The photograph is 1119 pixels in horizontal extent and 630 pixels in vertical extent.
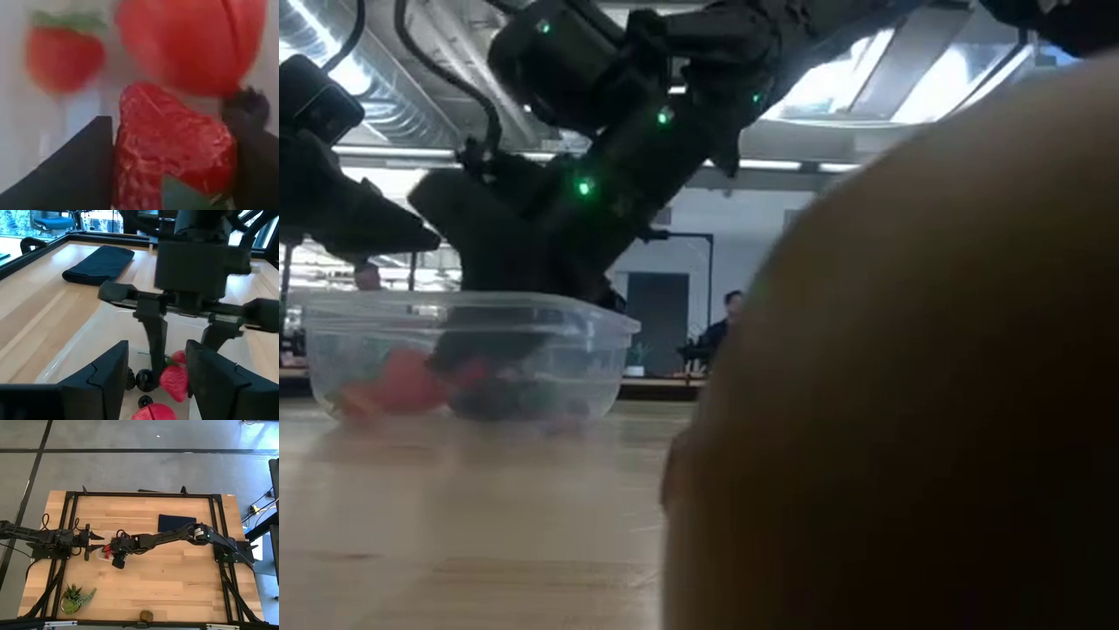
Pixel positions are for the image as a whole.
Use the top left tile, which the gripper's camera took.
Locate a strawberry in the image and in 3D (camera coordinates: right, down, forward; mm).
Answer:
[161, 157], at (5, 11, 93)

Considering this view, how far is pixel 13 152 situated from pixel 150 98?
0.057m

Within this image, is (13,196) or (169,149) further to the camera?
(169,149)

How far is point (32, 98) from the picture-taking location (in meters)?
0.142

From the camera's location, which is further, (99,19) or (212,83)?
(99,19)

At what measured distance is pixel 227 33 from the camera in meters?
0.120

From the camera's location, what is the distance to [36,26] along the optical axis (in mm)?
146

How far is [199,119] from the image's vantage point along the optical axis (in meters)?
0.100

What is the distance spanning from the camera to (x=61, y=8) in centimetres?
15.1

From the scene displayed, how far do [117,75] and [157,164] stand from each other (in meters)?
0.056

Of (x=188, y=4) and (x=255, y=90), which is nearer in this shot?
(x=188, y=4)

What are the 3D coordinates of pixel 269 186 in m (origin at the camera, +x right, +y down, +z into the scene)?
(0.026, 0.016, 0.082)

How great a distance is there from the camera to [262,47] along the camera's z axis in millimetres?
144

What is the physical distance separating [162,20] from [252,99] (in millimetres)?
39

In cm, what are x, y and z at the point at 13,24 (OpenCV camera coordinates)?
(-4.7, -3.0, 15.0)

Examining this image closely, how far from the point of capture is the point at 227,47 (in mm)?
122

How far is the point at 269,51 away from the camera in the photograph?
0.471ft

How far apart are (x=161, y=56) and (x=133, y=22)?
0.044 ft
